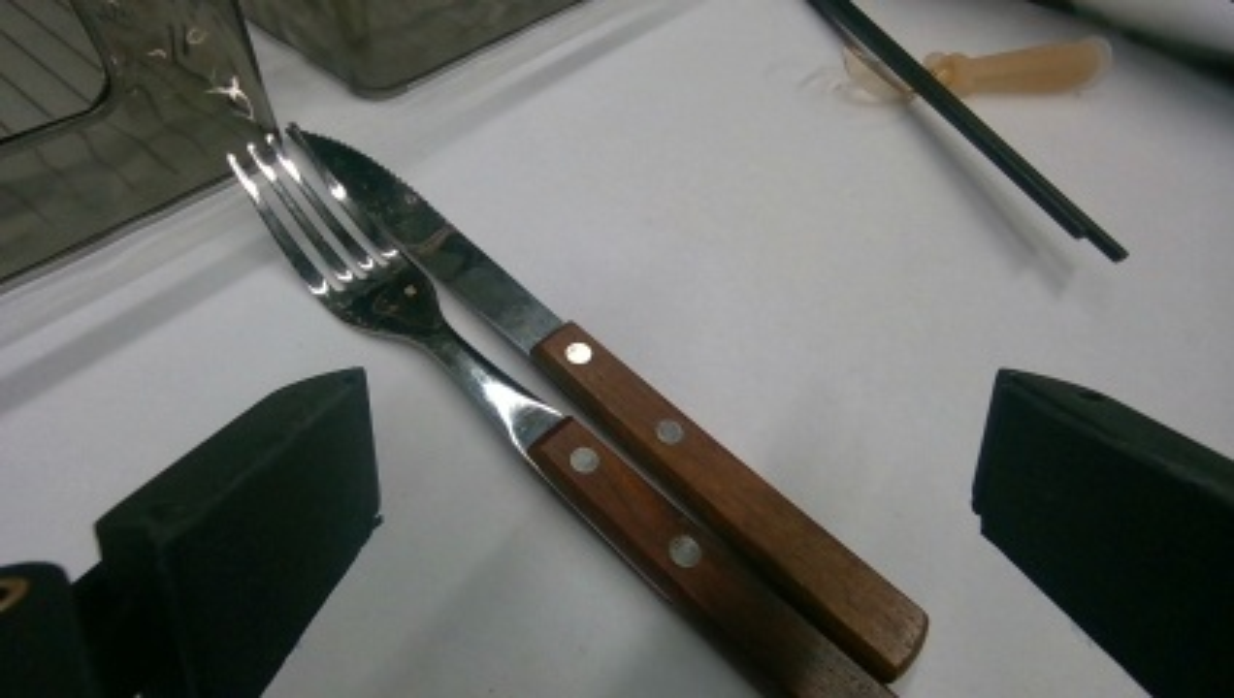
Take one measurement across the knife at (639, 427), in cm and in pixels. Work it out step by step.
Actual span ≈ 20.1 cm
Endpoints: (288, 135), (915, 657)
Apparent span = √((915 - 288)² + (657 - 135)²) = 816 px
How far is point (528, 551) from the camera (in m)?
0.126
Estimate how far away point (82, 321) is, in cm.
14.3
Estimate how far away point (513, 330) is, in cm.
15.1
